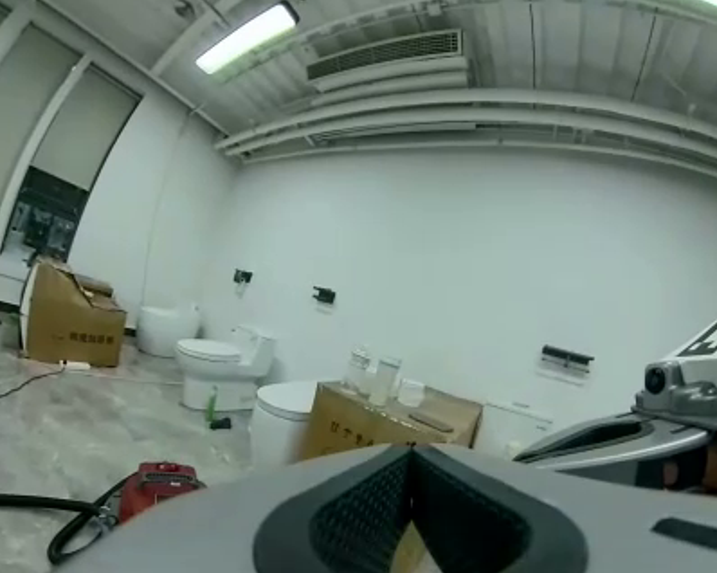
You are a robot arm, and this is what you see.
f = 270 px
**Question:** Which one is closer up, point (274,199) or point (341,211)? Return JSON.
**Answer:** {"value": "point (341,211)"}

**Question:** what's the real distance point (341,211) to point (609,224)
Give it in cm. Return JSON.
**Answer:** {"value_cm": 211}

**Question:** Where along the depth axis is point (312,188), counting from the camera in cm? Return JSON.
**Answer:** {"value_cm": 275}

